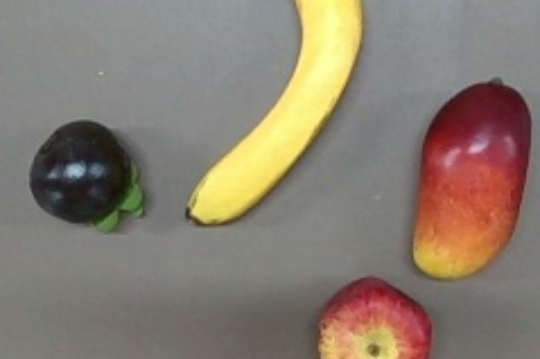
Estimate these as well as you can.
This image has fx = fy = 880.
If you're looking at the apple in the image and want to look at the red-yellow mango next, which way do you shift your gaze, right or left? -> right
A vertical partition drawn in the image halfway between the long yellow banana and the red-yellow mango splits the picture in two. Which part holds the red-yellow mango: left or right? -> right
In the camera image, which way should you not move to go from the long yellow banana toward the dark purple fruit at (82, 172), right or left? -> right
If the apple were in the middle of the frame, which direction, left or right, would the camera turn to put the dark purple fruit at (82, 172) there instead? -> left
